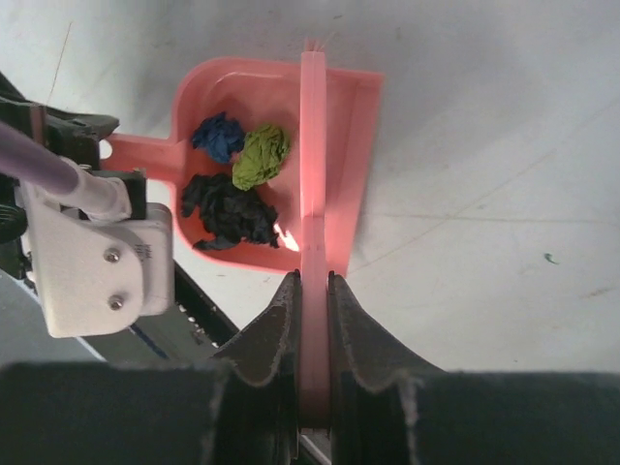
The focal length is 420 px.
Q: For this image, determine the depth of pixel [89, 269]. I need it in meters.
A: 0.150
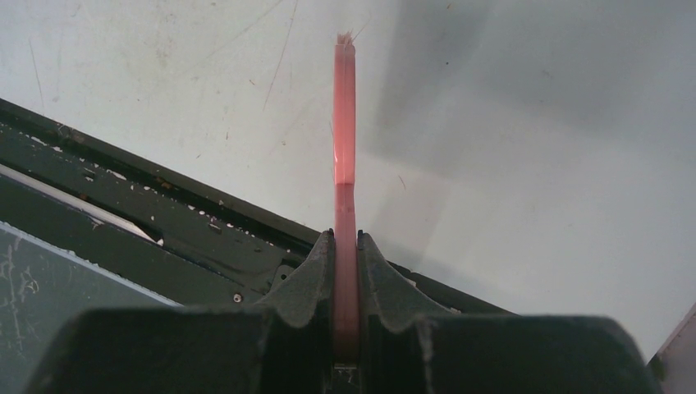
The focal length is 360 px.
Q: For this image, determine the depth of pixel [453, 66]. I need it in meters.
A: 0.299
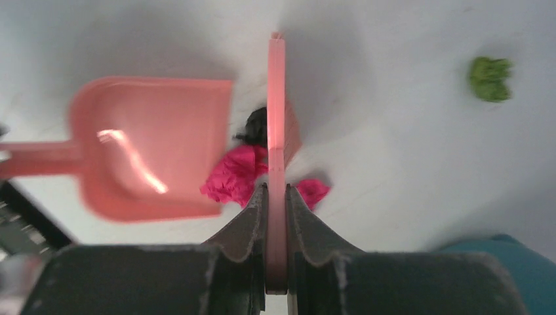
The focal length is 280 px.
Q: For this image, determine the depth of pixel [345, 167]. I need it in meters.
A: 0.300
